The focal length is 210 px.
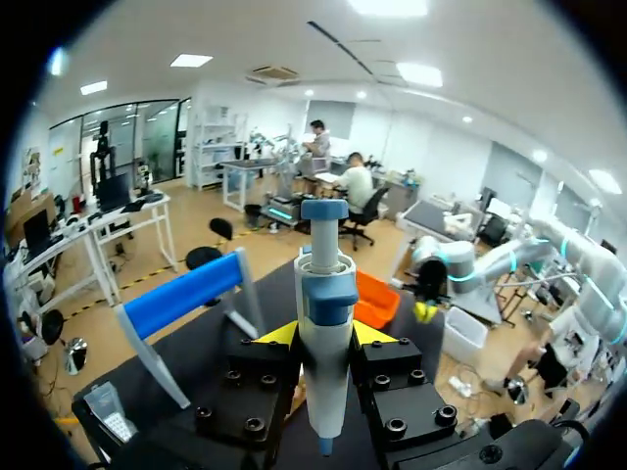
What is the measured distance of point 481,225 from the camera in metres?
3.574

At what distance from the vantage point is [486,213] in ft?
12.062

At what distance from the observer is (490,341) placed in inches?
58.19

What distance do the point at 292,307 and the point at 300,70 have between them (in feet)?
13.583

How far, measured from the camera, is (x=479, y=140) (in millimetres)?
3459

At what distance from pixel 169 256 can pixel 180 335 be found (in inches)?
76.21

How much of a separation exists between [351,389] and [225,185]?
3487 mm

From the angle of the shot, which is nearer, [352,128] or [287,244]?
[287,244]

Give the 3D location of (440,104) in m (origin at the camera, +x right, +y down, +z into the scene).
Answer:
(2.156, -2.603, 2.734)

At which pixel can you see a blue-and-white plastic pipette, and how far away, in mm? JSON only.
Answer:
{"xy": [325, 295], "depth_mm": 78}

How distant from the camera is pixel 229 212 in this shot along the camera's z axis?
10.089 ft

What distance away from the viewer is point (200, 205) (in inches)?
125.70

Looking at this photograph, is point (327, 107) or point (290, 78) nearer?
point (290, 78)

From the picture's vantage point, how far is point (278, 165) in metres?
2.823

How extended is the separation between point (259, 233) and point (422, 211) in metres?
2.045

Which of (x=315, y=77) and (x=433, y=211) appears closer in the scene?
(x=433, y=211)

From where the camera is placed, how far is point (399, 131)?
4.444 meters

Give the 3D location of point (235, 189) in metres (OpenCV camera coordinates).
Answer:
(-1.855, -1.175, 4.012)
